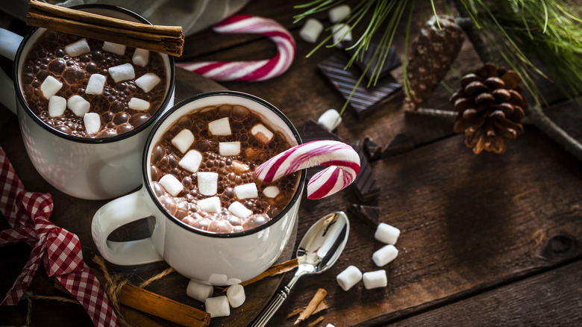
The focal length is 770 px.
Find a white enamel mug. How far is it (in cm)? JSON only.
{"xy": [186, 237], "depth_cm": 38.4}
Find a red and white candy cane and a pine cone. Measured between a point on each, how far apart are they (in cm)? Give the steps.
Red and white candy cane: pixel (249, 66), depth ≈ 50.0 cm
Pine cone: pixel (431, 58), depth ≈ 50.0 cm
Difference in the image plane ≈ 11.9 cm
Depth difference = 50.0 - 50.0 = 0.0 cm
Total distance = √(difference in the image plane² + depth difference²) = √(11.9² + 0.0²) = 11.9 cm
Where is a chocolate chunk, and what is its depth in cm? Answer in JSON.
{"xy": [362, 92], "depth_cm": 50.7}
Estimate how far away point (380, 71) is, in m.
0.511
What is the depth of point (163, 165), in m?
0.407
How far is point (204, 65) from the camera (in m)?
0.494
